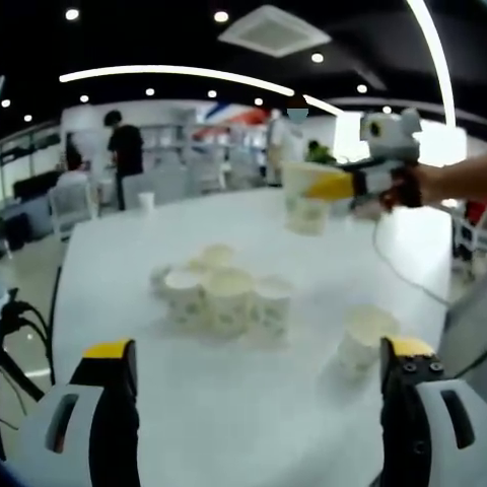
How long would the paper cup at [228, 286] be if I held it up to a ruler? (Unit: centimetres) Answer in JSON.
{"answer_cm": 10.2}
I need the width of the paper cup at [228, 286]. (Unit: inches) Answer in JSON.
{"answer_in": 2.2}
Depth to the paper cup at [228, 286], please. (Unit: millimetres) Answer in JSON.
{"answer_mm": 286}
